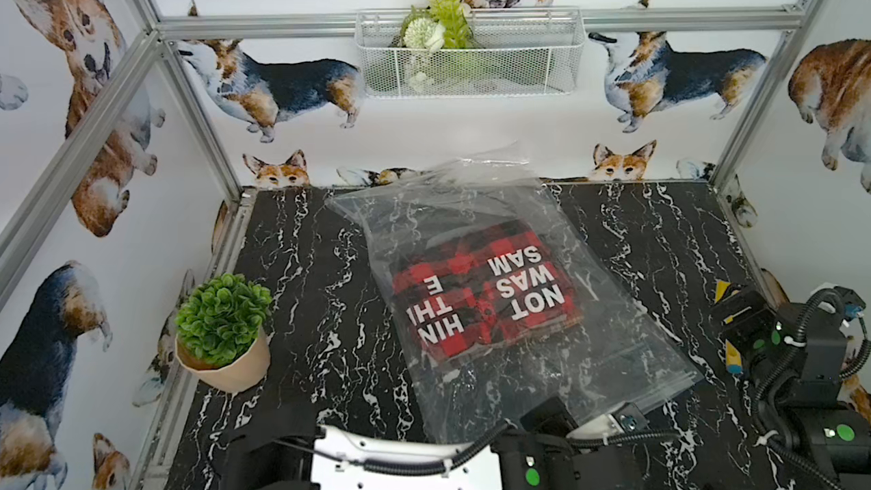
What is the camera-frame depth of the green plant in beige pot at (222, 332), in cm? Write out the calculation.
Real size ≈ 14.6 cm
Edges: (175, 331), (268, 334)
Size in pixels = sqrt((268 - 175)^2 + (334 - 331)^2) = 93 px
Focal length ≈ 510 px
Distance = focal length * real size / size in pixels = 510 * 14.6 / 93 = 80.1 cm
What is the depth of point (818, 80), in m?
0.951
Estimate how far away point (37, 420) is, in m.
0.665
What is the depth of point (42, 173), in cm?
68.1
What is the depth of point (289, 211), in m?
1.204
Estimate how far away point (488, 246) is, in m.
0.999
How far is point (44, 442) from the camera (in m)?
0.676
